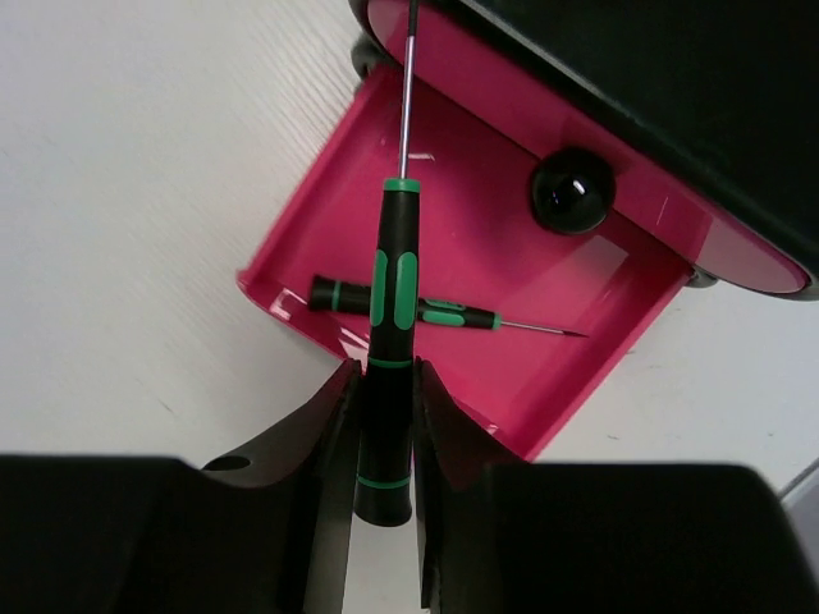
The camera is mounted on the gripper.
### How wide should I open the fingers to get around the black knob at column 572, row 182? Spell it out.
Three centimetres.

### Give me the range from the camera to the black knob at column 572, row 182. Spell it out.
Seventeen centimetres.

